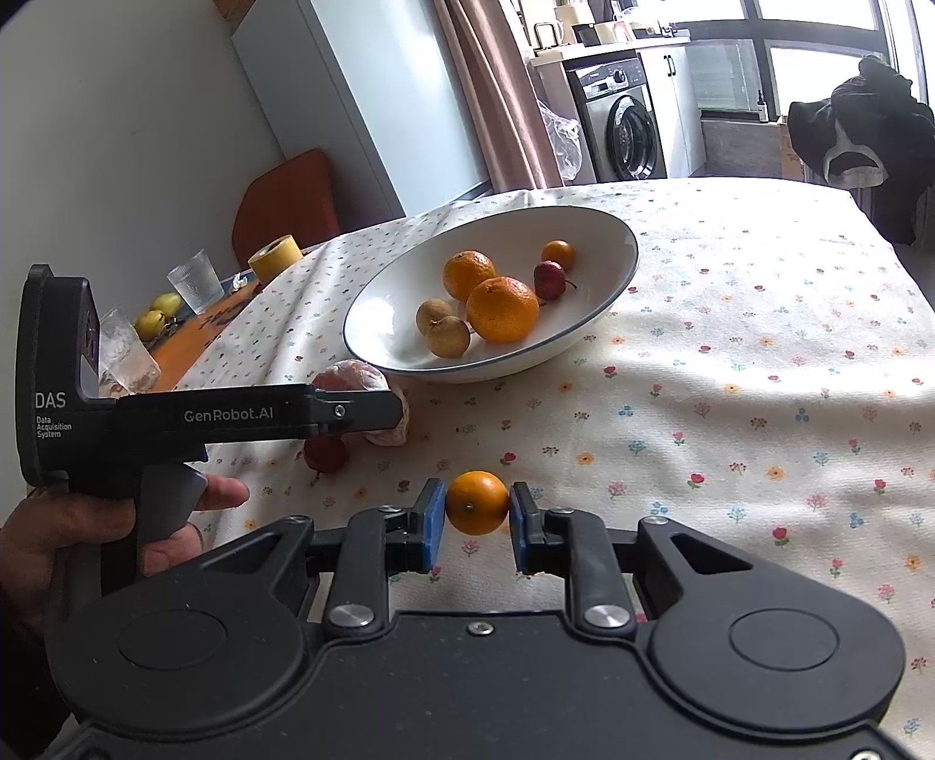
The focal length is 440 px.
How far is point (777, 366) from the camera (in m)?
0.191
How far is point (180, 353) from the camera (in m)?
0.556
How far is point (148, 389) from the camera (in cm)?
49.5
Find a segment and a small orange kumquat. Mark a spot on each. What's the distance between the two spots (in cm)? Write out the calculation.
Segment: pixel (351, 375), depth ~ 22.8 cm
Small orange kumquat: pixel (477, 503), depth ~ 12.2 cm
Gap across the image ~ 7.9 cm
Depth gap = 22.8 - 12.2 = 10.6 cm
Distance = sqrt(gap across the image**2 + depth gap**2) = sqrt(7.9**2 + 10.6**2) = 13.2 cm
